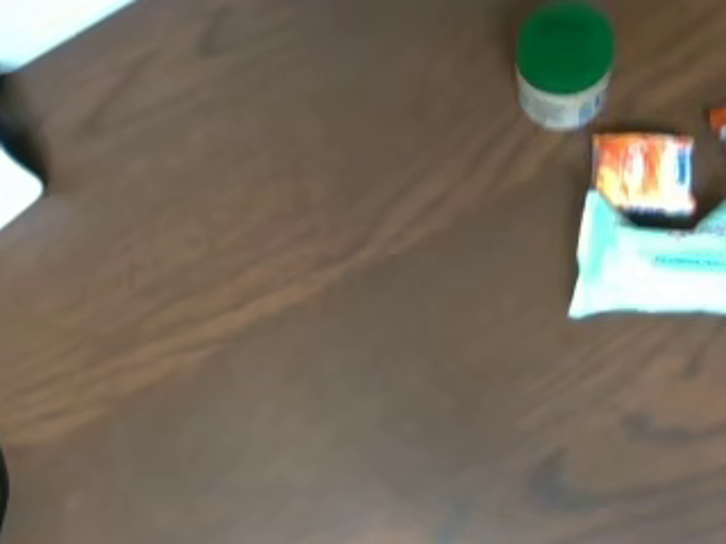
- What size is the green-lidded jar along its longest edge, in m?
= 0.097
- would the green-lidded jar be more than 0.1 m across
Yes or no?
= No
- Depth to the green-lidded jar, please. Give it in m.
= 0.514
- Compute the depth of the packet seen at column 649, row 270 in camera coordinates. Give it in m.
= 0.496
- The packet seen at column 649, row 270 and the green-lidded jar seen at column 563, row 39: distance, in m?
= 0.169
